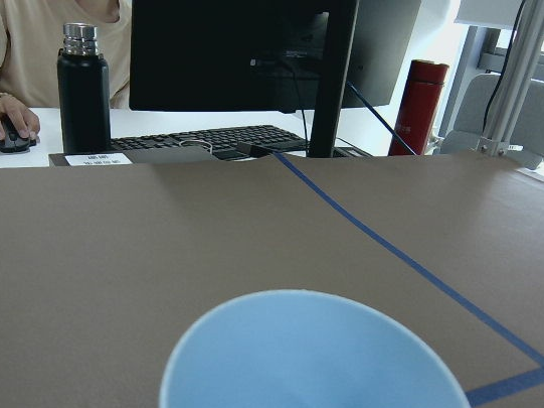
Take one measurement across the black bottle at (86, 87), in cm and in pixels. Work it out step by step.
Actual size ≈ 6.8 cm
Endpoints: (59, 89), (108, 87)
Size in the image = √((108 − 59)² + (89 − 87)²) = 49 px
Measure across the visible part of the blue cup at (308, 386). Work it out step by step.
Actual size ≈ 9.5 cm
Endpoints: (161, 386), (460, 386)
Size in the image = 460 − 161 = 299 px
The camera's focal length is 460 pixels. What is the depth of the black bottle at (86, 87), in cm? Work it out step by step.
Depth = focal length × actual size ÷ size in the image = 460 × 6.8 ÷ 49 = 63.8 cm
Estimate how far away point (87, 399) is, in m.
0.232
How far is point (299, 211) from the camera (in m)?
0.475
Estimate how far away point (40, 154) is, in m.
0.822
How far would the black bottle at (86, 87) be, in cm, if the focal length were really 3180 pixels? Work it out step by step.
Depth = focal length × actual size ÷ size in the image = 3180 × 6.8 ÷ 49 = 441.3 cm
